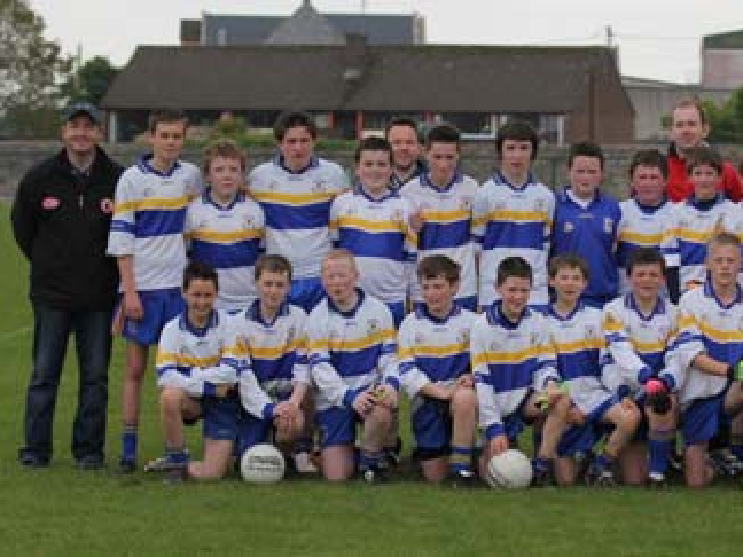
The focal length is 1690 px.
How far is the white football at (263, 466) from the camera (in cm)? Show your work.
Edges: (239, 463), (285, 463)
Actual size ~ 21.8 cm
Size in the image = 285 - 239 = 46 px
Distance = focal length * actual size / size in the image = 1690 * 21.8 / 46 = 800.9 cm
